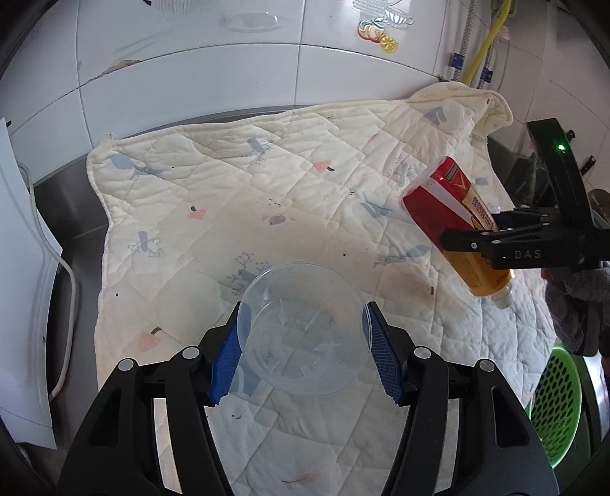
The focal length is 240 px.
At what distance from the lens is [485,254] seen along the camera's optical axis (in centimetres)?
14.1

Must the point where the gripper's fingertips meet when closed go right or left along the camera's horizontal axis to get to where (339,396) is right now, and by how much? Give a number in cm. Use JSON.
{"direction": "right", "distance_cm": 2.7}

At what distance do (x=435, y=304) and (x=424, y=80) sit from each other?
0.46 m

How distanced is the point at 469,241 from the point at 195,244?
284 millimetres

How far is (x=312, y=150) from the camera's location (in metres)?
0.36

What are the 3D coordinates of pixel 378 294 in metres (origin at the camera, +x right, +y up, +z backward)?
(0.076, -0.051, -0.242)

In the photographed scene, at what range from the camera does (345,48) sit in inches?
10.92

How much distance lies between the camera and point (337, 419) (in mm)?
153

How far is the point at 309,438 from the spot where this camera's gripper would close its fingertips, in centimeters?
11.7

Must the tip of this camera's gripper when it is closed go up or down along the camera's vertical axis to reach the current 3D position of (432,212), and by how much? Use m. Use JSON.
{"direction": "up", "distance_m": 0.065}

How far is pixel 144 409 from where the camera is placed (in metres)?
0.05

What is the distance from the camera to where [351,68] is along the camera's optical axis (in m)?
0.31

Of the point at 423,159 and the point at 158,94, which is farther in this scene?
the point at 423,159

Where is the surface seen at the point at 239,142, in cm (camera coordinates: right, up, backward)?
(-9.3, 14.3, -29.1)

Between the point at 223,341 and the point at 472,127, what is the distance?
20.46 inches

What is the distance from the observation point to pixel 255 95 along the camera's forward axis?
0.29m

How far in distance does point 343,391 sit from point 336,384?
51mm

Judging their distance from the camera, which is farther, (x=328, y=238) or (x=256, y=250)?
(x=328, y=238)

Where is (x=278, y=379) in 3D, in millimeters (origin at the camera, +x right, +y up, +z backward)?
(-19, -85, -133)

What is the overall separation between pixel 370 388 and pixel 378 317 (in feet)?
0.38

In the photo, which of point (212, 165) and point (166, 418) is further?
point (212, 165)

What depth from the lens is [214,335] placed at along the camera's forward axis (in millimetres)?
88

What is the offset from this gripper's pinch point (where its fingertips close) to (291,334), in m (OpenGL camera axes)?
(-0.011, -0.026, -0.024)

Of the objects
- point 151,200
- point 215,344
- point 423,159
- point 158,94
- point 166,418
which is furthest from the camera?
point 423,159

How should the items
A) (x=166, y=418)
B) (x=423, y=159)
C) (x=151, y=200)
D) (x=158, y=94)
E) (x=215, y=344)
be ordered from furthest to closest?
(x=423, y=159)
(x=151, y=200)
(x=158, y=94)
(x=166, y=418)
(x=215, y=344)

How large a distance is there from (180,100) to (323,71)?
0.22 m

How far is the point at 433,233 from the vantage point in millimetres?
197
